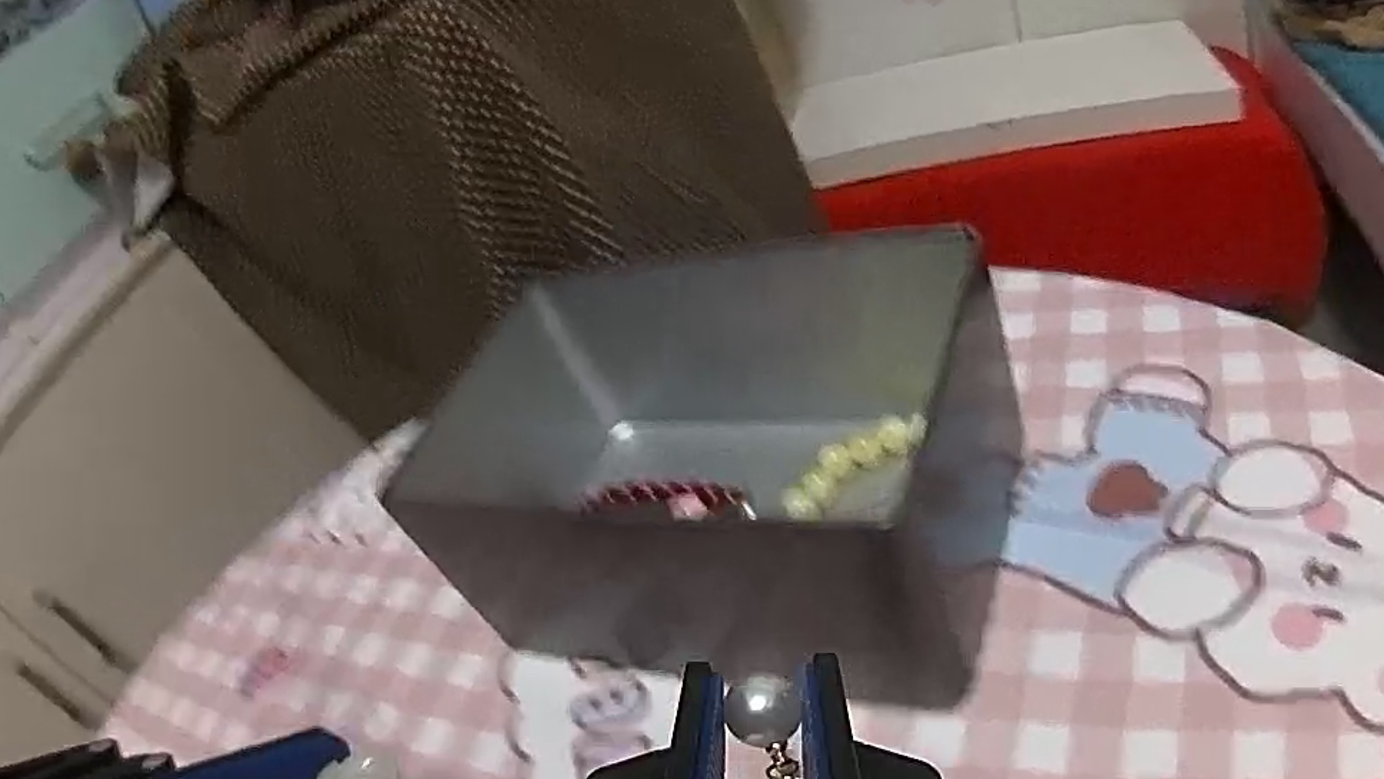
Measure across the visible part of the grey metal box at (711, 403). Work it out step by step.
True size ≈ 11.3 cm
Opposite edges: (674, 668), (733, 251)
Size in pixels = √((733 − 674)² + (668 − 251)²) = 421 px
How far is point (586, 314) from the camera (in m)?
0.27
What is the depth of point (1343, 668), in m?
0.17
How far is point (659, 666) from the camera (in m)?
0.23
